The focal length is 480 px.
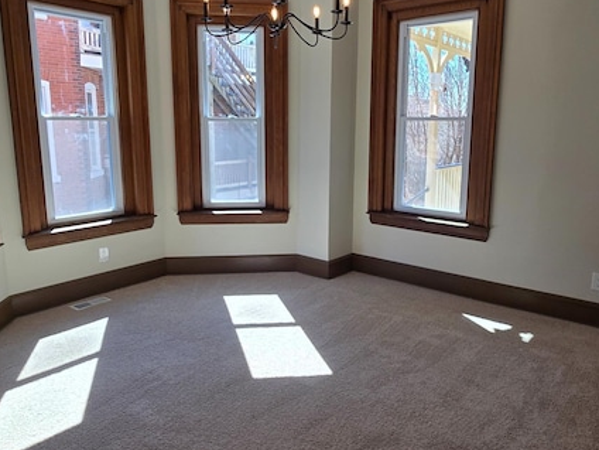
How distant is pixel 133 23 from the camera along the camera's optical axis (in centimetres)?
385

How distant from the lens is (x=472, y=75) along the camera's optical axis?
3.63m

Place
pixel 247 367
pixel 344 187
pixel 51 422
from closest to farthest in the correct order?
pixel 51 422
pixel 247 367
pixel 344 187

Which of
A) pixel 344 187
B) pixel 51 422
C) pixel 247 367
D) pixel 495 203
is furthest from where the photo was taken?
pixel 344 187

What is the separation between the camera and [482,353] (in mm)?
2960

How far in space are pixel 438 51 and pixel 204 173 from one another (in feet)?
7.51

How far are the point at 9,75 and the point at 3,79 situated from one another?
46mm

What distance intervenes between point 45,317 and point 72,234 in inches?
25.2

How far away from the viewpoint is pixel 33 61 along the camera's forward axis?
3457 mm

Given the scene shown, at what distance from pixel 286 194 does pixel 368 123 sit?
0.98 m

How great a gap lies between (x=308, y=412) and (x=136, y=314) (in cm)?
175

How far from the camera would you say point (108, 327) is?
11.1ft

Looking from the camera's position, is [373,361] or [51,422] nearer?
[51,422]

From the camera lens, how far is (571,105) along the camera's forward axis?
10.4 feet

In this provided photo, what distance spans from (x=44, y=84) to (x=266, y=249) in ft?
7.34

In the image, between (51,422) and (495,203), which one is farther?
(495,203)

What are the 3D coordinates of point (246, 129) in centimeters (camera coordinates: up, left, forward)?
(87, 48, 434)

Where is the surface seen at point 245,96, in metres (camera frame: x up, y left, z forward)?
(1.16, 0.49, 4.28)

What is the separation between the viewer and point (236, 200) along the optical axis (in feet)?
14.7

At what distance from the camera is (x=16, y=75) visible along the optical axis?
3.32 metres

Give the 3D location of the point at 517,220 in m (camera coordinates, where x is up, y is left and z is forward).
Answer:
(0.04, -1.64, 3.54)

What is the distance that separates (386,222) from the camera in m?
4.27
